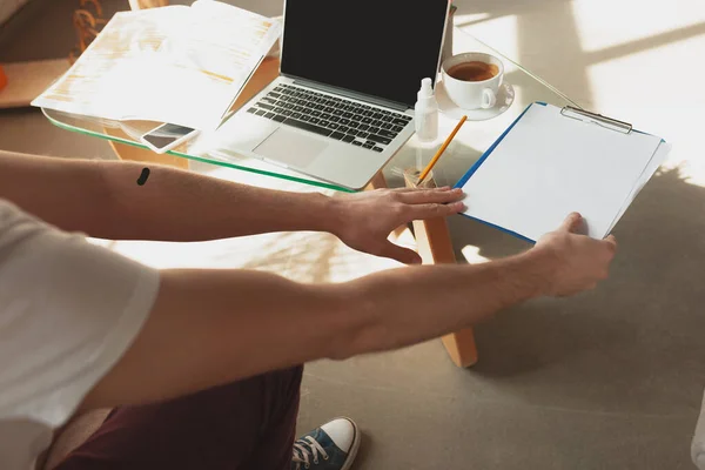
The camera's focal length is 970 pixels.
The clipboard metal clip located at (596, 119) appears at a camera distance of 1.5 metres.
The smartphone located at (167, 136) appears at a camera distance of 1.6 metres.
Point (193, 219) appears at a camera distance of 1.4 metres.
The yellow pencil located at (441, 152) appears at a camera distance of 1.5 metres.
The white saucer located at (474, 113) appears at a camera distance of 1.6 metres.
